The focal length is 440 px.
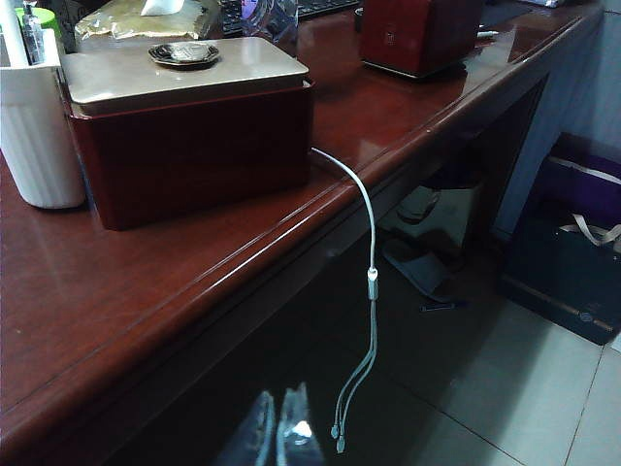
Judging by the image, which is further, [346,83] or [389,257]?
[389,257]

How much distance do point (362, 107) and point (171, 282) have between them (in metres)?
0.30

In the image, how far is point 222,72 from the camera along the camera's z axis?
29.3 cm

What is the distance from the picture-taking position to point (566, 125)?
1196 millimetres

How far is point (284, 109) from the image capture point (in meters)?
0.31

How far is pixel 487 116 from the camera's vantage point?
55.3 cm

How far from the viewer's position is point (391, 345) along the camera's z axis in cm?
117.0

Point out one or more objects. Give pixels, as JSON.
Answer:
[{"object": "dangling white cable", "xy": [373, 231]}]

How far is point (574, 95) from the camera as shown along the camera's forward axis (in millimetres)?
1144

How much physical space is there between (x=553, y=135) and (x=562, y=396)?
0.69 m

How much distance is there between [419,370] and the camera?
111.2 centimetres

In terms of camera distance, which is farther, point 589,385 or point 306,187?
point 589,385

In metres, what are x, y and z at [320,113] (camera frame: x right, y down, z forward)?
(0.004, -0.126, 0.466)

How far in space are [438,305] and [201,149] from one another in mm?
1085

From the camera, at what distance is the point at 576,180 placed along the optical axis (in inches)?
44.82

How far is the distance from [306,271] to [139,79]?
0.17m

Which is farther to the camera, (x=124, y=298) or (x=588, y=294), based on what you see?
(x=588, y=294)

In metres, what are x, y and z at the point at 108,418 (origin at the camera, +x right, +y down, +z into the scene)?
(-0.106, 0.095, 0.225)
